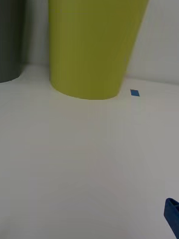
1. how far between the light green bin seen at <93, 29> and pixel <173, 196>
29.5 centimetres.
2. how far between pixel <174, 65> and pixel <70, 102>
32.8 centimetres.
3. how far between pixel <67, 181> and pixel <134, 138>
15.2 centimetres.
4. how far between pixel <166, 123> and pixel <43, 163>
25.4 centimetres.
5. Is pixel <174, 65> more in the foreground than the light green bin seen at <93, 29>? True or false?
False.
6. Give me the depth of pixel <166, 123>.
44.3 centimetres.
